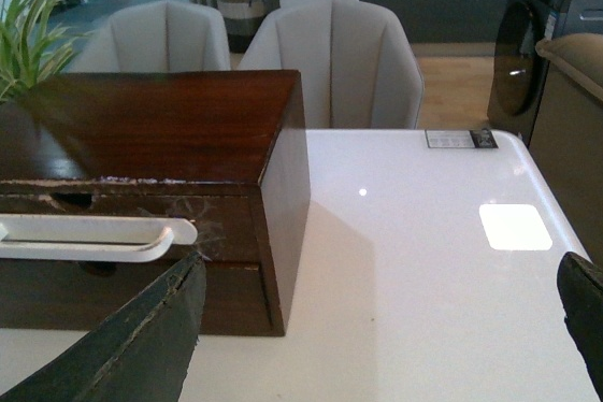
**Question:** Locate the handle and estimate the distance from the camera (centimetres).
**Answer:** (92, 237), 37.1 cm

